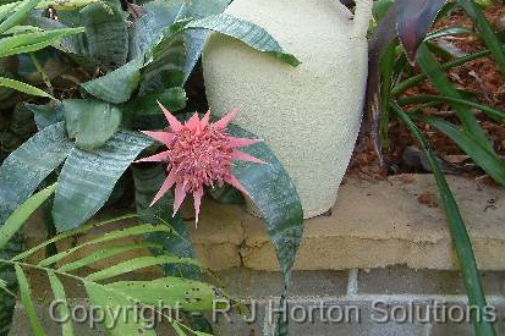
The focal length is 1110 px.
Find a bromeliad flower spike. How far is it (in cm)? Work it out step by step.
Pixel: (198, 157)
Edge pixels: (137, 160), (261, 141)
Size in pixels = √((261 − 137)² + (160 − 141)²) = 125 px
Real size ≈ 15.1 cm
Distance = focal length × real size ÷ size in pixels = 1110 × 15.1 ÷ 125 = 134.1 cm
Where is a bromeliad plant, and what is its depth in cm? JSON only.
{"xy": [117, 141], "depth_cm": 151.3}
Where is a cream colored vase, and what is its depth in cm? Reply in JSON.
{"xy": [306, 33], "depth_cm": 149.2}
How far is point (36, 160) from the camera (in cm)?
150.4
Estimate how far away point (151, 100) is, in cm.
155.8
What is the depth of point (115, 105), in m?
1.553
